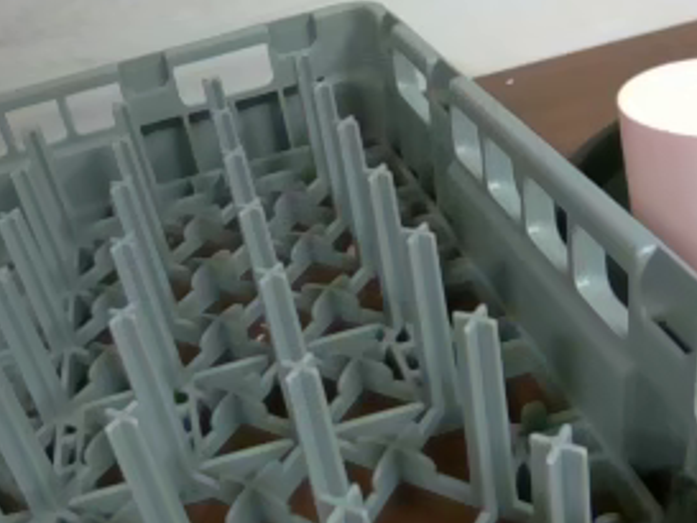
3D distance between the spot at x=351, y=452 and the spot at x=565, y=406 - 8.2 centimetres
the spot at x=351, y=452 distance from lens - 31.2 centimetres
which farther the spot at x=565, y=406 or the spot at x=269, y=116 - the spot at x=269, y=116
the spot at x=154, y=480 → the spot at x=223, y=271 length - 19.3 centimetres
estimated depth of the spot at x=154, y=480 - 24.6 centimetres
